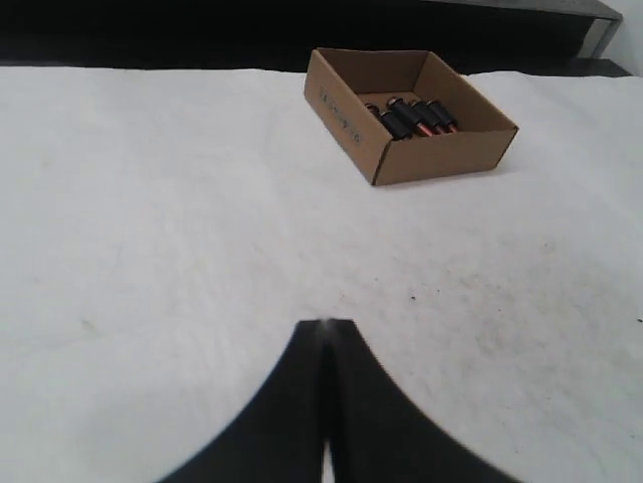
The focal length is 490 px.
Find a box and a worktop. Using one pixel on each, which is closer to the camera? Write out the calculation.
Box: pixel (443, 155), depth ~ 43.4 cm
Worktop: pixel (151, 251), depth ~ 31.4 cm
Comparison: 31.4 < 43.4
Closer: worktop
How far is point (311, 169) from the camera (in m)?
0.414
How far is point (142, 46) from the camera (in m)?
0.512
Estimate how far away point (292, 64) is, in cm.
56.7
